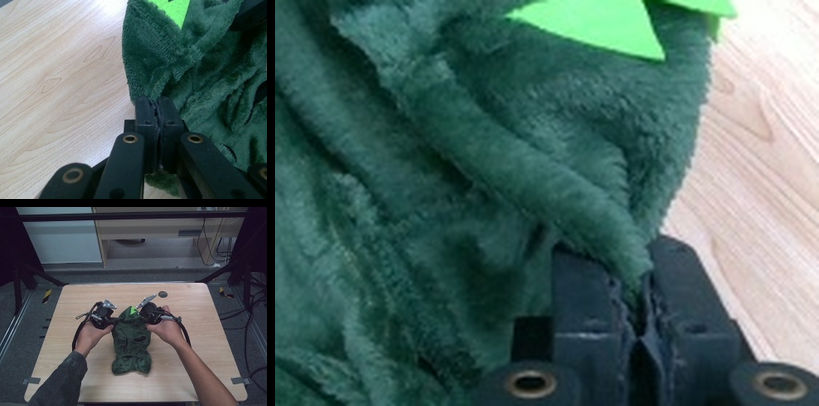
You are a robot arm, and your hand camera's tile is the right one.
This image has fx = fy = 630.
The point at [634, 262] sits 9.1cm from the camera.
The actual distance between the point at [459, 27] and the point at [392, 79] is close to 1.2cm.
The camera sees the point at [392, 79] at a depth of 9.2cm.
The depth of the point at [427, 97] is 9.1cm.
Looking through the camera, the point at [549, 114] is about 9.2cm away.
The camera is separated from the point at [459, 27] by 9.2cm.
From the point at [427, 97] to the point at [549, 114] it is 1.8cm.
Comparing the point at [796, 262] and the point at [701, 392], the more distant object is the point at [796, 262].
